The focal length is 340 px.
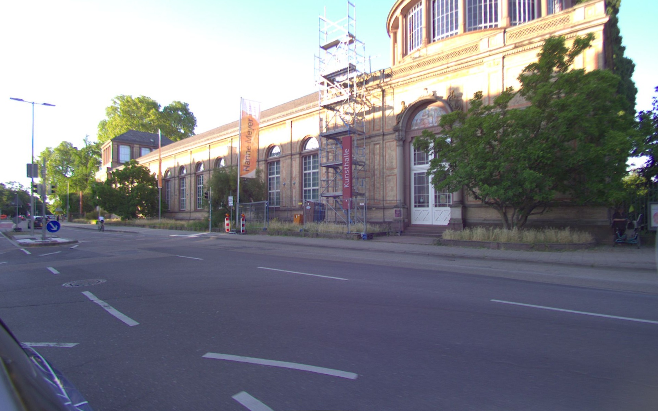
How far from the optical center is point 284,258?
12.7 meters

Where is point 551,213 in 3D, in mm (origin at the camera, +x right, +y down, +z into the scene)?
(10734, 419, 16110)

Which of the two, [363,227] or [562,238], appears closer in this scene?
[562,238]

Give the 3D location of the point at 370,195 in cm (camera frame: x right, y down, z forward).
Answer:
(316, -57, 2297)

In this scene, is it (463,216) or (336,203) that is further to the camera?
(336,203)

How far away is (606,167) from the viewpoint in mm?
12537

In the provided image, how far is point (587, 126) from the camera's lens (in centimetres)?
1260

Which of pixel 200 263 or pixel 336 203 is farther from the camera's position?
pixel 336 203

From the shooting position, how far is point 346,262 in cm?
1150

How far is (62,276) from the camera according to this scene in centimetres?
849

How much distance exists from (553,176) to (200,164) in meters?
37.5

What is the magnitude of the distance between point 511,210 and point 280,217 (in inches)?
746

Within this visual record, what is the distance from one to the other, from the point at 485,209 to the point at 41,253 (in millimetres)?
20545

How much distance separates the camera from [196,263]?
11.1 metres

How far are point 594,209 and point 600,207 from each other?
272 millimetres

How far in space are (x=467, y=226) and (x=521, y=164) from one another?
613cm

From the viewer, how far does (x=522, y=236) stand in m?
13.8

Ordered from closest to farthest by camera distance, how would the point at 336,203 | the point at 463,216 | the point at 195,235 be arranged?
the point at 463,216 → the point at 336,203 → the point at 195,235

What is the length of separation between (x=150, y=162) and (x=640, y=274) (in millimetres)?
55933

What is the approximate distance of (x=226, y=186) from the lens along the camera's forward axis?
2726cm

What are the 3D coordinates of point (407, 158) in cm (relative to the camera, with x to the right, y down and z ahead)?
(521, -277, 2122)

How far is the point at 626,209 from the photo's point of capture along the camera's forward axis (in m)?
14.2

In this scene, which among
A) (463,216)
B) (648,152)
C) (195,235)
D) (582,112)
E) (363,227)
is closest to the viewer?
(582,112)
